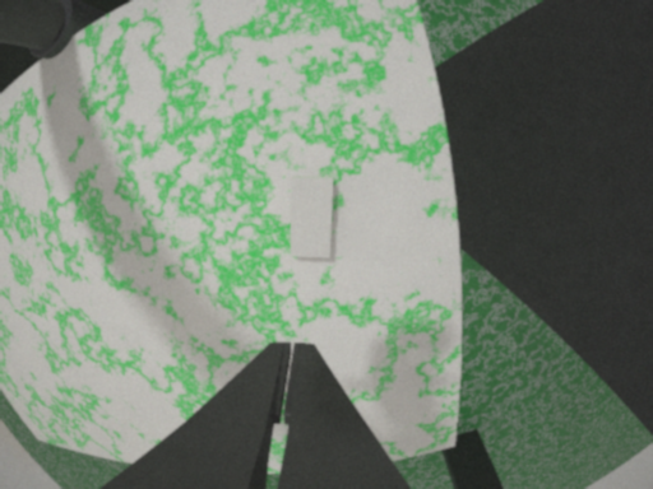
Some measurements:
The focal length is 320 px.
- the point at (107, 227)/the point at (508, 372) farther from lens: point at (508, 372)
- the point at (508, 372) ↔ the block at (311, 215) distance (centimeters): 181.3
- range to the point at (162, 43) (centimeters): 26.0
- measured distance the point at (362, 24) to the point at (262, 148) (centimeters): 16.2
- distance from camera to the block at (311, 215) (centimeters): 29.7
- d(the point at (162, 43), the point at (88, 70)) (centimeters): 10.8
